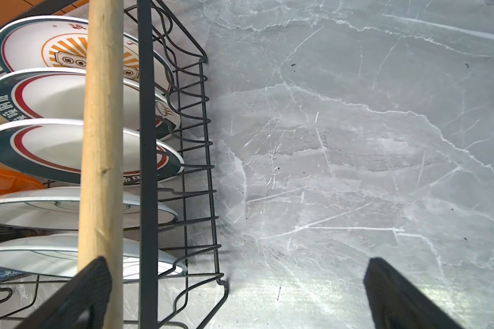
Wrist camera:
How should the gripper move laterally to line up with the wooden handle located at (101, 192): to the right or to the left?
Left
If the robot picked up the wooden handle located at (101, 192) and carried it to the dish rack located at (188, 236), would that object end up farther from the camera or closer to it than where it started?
Farther
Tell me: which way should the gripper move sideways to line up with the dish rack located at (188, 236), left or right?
Left
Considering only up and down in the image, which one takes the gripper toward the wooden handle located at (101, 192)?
Up
